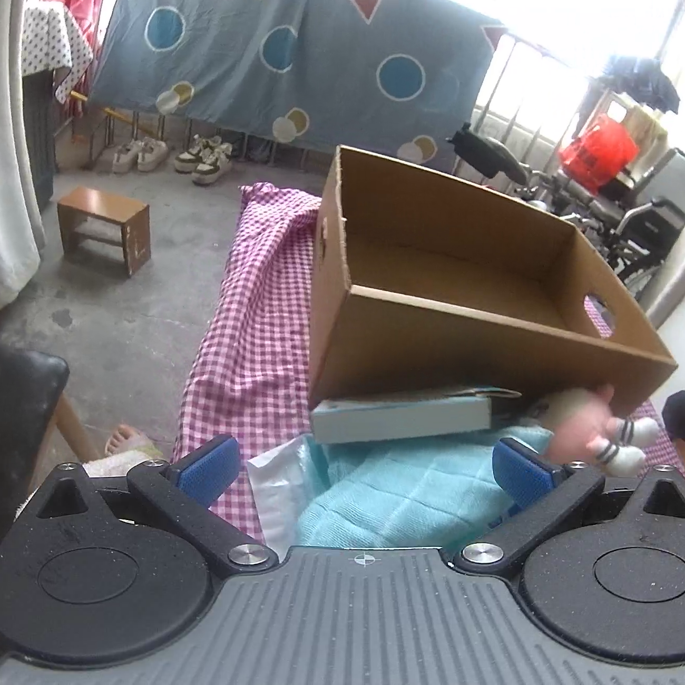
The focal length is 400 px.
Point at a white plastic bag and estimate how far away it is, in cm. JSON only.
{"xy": [275, 490], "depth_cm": 24.3}
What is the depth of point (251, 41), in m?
1.19
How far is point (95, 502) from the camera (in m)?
0.07
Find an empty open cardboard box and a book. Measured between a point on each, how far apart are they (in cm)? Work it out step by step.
Empty open cardboard box: at (470, 294), depth: about 48.3 cm
Book: at (402, 418), depth: about 22.9 cm
Gap in the image plane: about 15.4 cm
Depth gap = 48.3 - 22.9 = 25.4 cm
Straight-line distance = sqrt(gap in the image plane^2 + depth gap^2) = sqrt(15.4^2 + 25.4^2) = 29.7 cm
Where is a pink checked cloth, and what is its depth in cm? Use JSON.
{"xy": [255, 327], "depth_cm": 33.7}
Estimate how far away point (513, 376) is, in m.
0.30
